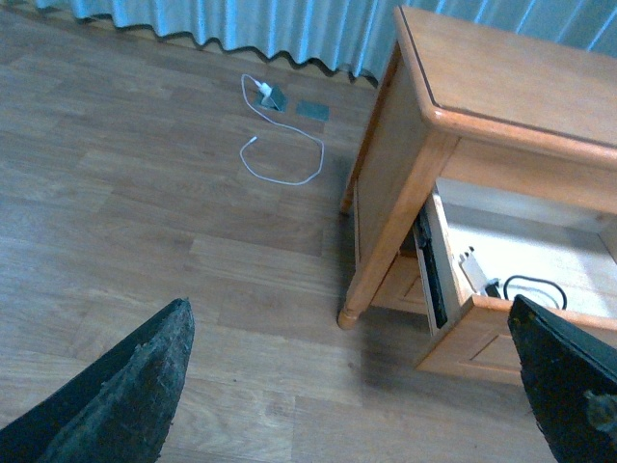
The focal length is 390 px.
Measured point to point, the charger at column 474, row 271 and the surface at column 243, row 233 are 569 mm apart.
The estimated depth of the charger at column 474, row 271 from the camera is 507 mm.
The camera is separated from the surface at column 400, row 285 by 663 mm.
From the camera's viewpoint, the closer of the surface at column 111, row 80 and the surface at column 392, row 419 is the surface at column 392, row 419.
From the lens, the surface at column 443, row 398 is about 726 mm away.
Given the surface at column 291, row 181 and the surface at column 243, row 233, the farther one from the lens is the surface at column 291, row 181.
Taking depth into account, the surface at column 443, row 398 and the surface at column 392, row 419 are 116 mm apart.
